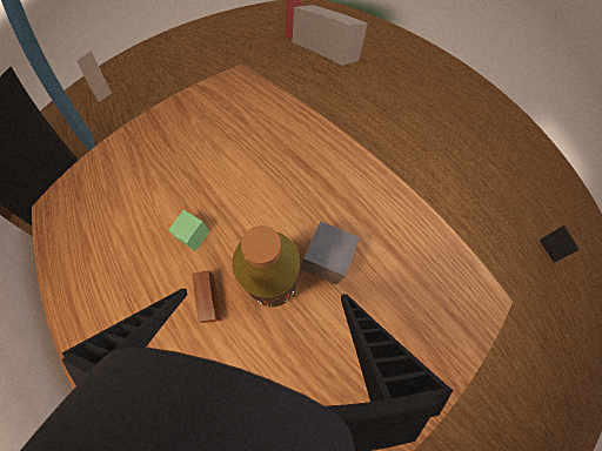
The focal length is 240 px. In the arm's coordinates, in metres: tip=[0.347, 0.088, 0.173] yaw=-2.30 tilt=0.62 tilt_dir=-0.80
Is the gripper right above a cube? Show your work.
Cube: pixel (329, 253)
Going straight down, the gripper lands at: (274, 315)
Offset right in the picture ≈ 0.066 m
Offset up in the picture ≈ 0.071 m
Picture right, in the arm's axes = (cos(yaw), sin(yaw)) = (cos(-2.30), sin(-2.30)) = (-0.666, -0.746)
Picture up, in the arm's axes = (-sin(yaw), cos(yaw)) = (0.746, -0.666)
Move = offset right × picture right + offset up × picture up = 0.066 × (-0.666, -0.746) + 0.071 × (0.746, -0.666) = (0.009, -0.097) m
Goal = tip + move = (0.347, 0.088) + (0.009, -0.097) = (0.356, -0.009) m
Length of the move = √(0.009² + (-0.097)²) = 0.097 m
Lined up (within 0.02 m)? 0.097 ≥ 0.02, so no
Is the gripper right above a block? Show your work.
Block: pixel (206, 297)
Going straight down, the gripper lands at: (274, 315)
Offset right in the picture ≈ -0.086 m
Offset up in the picture ≈ 0.015 m
Picture right, in the arm's axes = (cos(yaw), sin(yaw)) = (cos(-2.30), sin(-2.30)) = (-0.666, -0.746)
Picture up, in the arm's axes = (-sin(yaw), cos(yaw)) = (0.746, -0.666)
Move = offset right × picture right + offset up × picture up = -0.086 × (-0.666, -0.746) + 0.015 × (0.746, -0.666) = (0.068, 0.054) m
Goal = tip + move = (0.347, 0.088) + (0.068, 0.054) = (0.415, 0.142) m
Length of the move = √(0.068² + 0.054²) = 0.087 m
Lined up (within 0.02 m)? 0.087 ≥ 0.02, so no
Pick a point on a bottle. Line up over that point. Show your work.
Bottle: pixel (262, 255)
Going straight down, the gripper lands at: (274, 315)
Offset right in the picture ≈ -0.002 m
Offset up in the picture ≈ 0.034 m
Picture right, in the arm's axes = (cos(yaw), sin(yaw)) = (cos(-2.30), sin(-2.30)) = (-0.666, -0.746)
Picture up, in the arm's axes = (-sin(yaw), cos(yaw)) = (0.746, -0.666)
Move = offset right × picture right + offset up × picture up = -0.002 × (-0.666, -0.746) + 0.034 × (0.746, -0.666) = (0.027, -0.021) m
Goal = tip + move = (0.347, 0.088) + (0.027, -0.021) = (0.374, 0.067) m
Length of the move = √(0.027² + (-0.021)²) = 0.034 m
Lined up before the move (within 0.02 m)? 0.034 ≥ 0.02, so no
